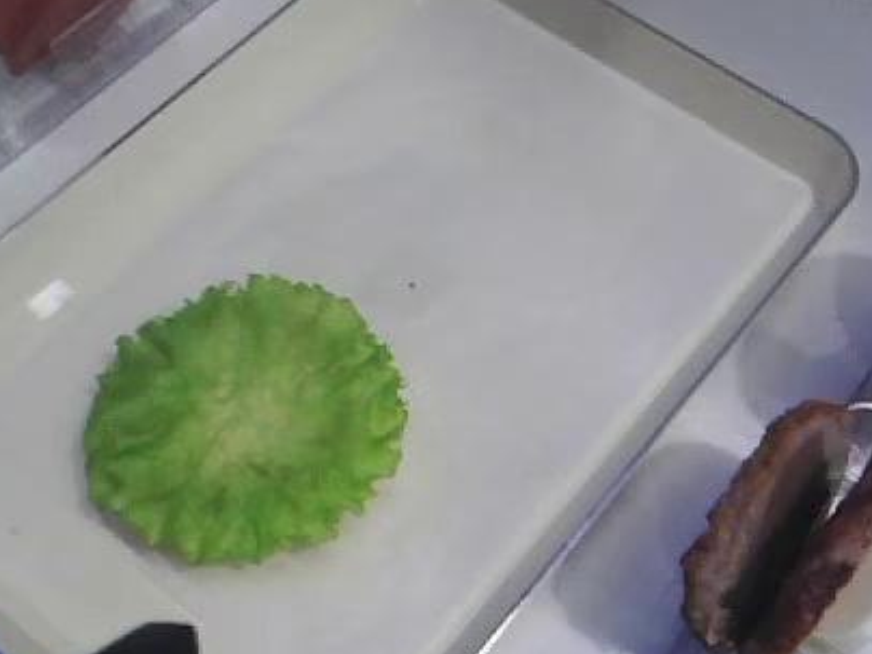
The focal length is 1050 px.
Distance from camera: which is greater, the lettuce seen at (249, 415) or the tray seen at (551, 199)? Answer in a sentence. When the lettuce seen at (249, 415) and the tray seen at (551, 199) are compared by camera distance, the farther is the tray.
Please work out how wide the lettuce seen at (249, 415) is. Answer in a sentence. The span of the lettuce seen at (249, 415) from edge to edge is 11.5 centimetres.
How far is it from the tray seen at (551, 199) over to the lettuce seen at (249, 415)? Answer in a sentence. In the real scene, the tray seen at (551, 199) and the lettuce seen at (249, 415) are separated by 16.1 centimetres, point to point.
